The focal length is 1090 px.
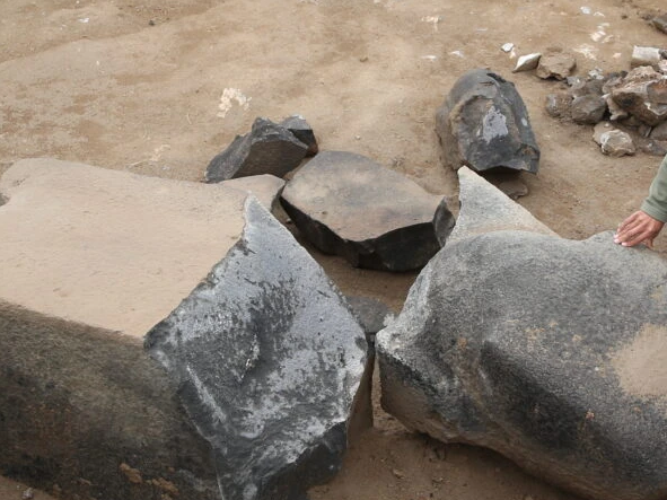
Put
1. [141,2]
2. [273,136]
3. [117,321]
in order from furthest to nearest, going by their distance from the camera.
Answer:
[141,2], [273,136], [117,321]

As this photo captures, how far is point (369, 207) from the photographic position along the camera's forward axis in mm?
4408

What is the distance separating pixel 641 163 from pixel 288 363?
2.51m

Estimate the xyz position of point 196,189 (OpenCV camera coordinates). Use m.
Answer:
(-0.43, -0.20, 3.53)

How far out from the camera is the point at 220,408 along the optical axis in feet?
9.92

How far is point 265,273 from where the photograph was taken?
10.6 feet

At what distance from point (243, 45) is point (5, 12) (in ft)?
4.89

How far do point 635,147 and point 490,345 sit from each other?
2.33 meters

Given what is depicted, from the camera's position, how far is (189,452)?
10.1 feet

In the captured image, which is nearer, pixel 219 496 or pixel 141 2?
pixel 219 496

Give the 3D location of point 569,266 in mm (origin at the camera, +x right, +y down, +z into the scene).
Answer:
(697, 49, 3199)

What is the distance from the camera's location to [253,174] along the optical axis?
4778mm

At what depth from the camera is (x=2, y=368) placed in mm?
3197

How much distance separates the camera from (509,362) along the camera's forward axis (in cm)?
312

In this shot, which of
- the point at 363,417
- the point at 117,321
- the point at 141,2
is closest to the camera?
the point at 117,321

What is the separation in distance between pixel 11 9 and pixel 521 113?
3.12 m

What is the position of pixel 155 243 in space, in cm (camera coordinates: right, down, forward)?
(-51, -2, 323)

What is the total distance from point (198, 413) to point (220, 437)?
104 millimetres

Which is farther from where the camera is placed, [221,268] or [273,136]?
[273,136]

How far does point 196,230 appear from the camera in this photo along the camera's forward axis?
10.7 ft

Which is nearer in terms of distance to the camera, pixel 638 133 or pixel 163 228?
pixel 163 228

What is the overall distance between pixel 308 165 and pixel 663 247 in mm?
1564

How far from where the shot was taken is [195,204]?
3422 mm
